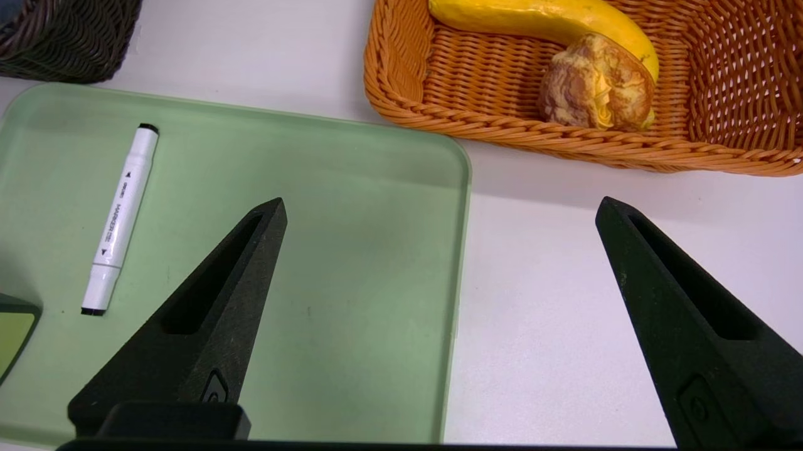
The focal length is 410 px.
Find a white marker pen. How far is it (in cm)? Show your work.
Position in the image: (122, 216)
Opposite edges: (91, 314), (151, 125)
Apparent span = sqrt((151 - 91)^2 + (314 - 125)^2) = 198 px
Real span: about 15.1 cm
Depth = focal length * real span / apparent span = 410 * 15.1 / 198 = 31.3 cm
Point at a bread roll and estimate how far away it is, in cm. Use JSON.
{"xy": [593, 84], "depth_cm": 27.0}
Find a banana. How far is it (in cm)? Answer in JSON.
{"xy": [545, 19], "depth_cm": 32.2}
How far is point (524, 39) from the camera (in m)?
0.35
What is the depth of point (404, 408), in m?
0.29
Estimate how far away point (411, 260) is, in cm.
31.8
